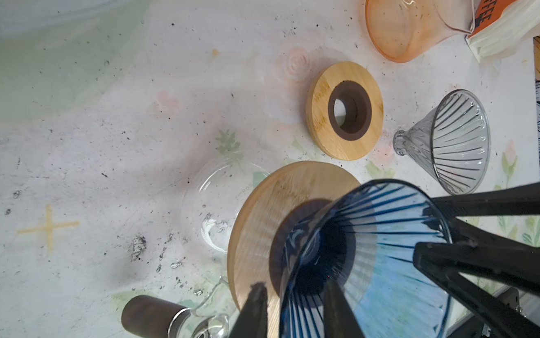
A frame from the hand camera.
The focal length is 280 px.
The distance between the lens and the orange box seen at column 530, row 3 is 13 in.
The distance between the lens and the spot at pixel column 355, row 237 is 7 in.
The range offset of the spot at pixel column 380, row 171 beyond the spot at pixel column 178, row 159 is 4 in.
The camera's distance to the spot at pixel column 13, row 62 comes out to 8 in.
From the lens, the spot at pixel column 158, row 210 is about 10 in away.
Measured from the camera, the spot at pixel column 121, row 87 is 9 in away.
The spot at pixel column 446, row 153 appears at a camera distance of 13 in.
